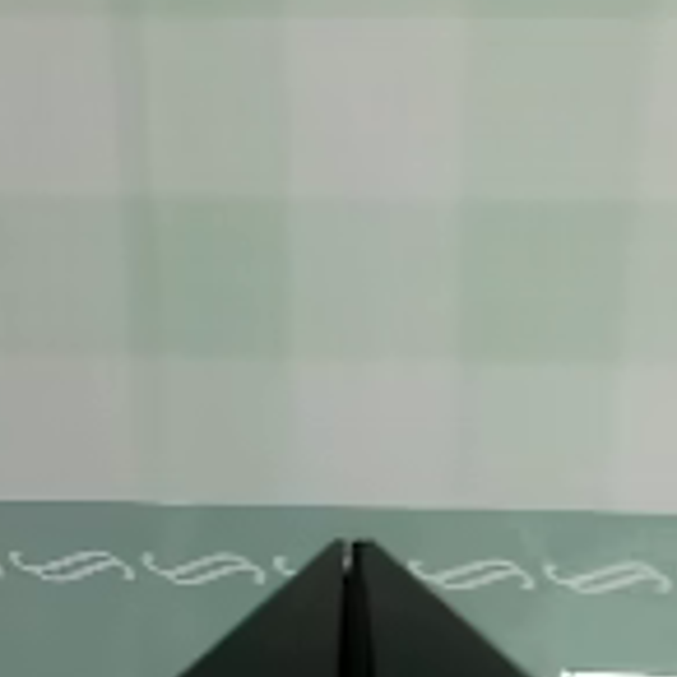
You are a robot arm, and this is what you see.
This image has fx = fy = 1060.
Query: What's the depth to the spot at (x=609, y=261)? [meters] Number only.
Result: 0.264
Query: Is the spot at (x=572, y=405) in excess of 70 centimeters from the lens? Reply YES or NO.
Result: NO
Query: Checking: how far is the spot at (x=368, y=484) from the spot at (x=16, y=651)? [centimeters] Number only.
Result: 11.6
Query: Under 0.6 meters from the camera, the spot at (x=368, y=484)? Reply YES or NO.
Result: YES
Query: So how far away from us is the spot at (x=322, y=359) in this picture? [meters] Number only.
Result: 0.275
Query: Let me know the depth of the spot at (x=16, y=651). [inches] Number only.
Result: 12.1
